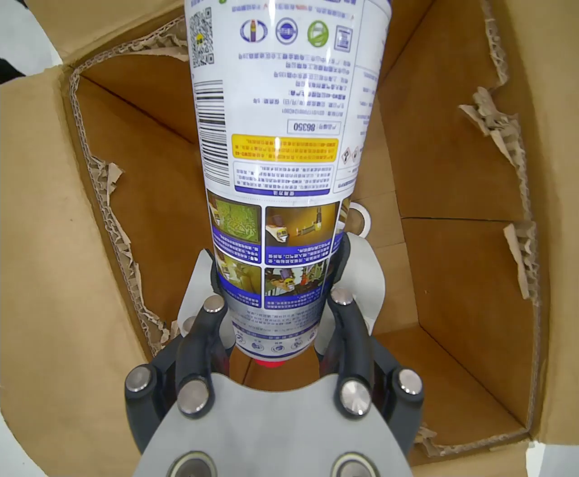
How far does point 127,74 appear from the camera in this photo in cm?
13.4

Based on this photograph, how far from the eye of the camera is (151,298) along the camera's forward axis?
15.1cm

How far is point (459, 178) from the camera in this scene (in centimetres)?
14.2

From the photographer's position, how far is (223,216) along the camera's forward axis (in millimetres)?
79

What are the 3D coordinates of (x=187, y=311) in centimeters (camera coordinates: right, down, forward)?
(-4.1, 3.0, 8.8)

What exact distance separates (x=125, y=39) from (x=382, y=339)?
351 mm

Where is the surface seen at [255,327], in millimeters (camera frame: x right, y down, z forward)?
(-15, 41, 99)

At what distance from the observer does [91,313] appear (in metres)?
0.127

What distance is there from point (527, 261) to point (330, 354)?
0.118 metres

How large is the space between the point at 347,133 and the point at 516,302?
0.479 ft

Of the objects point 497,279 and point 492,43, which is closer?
point 492,43

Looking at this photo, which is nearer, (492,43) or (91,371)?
(492,43)

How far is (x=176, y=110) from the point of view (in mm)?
189

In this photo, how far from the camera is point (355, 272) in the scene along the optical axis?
0.090 meters

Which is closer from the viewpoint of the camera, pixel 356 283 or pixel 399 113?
pixel 356 283

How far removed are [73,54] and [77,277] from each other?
0.427 ft

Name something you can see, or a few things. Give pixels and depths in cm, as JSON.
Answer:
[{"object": "box", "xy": [453, 181], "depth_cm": 14.9}, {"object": "spray can", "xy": [281, 136], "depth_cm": 6.0}]

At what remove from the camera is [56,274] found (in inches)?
4.84
